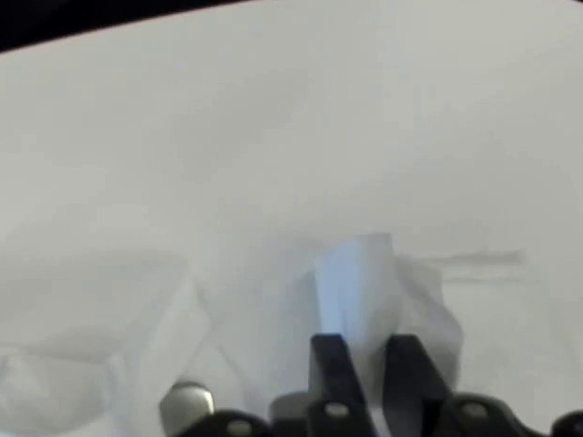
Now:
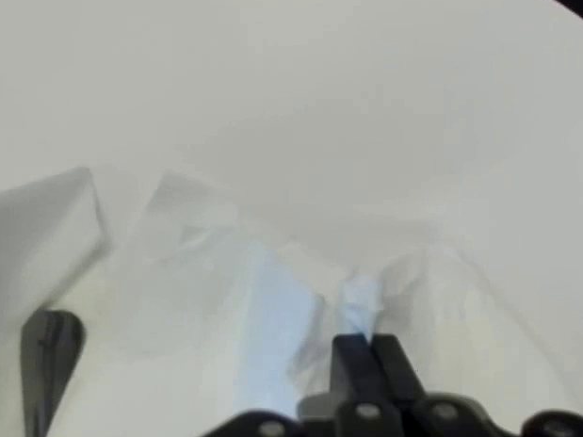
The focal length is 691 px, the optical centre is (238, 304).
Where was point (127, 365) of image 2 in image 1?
hidden
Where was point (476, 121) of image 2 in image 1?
[531, 147]
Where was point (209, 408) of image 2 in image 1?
out of view
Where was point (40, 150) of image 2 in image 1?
[145, 256]
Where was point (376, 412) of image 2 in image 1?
on the gripper
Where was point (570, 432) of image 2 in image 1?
on the gripper
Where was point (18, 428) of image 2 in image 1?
out of view
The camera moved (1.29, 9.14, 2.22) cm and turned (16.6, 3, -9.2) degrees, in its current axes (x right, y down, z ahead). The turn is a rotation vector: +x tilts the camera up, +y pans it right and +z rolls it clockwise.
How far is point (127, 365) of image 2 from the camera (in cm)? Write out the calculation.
Match in image 1: hidden, so can't triangulate
Estimated depth ≈ 20.0 cm
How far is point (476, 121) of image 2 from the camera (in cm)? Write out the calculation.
Match in image 1: (531, 147)
Lens distortion: small
With the camera's turn undone = (531, 147) rotated by (-16.6, -3, 9.2) degrees = (490, 394)
Parallax in y = 394 − 121 = 273 px
Pixels from centre = 394 − 304 = 90 px
Depth = (focal length × move down − pixels from centre × move ahead) ÷ parallax = (691 × 9.14 − 90 × 2.22) ÷ 273 = (6315.74 − 199.8) ÷ 273 = 6115.94 ÷ 273 = 22.4 cm
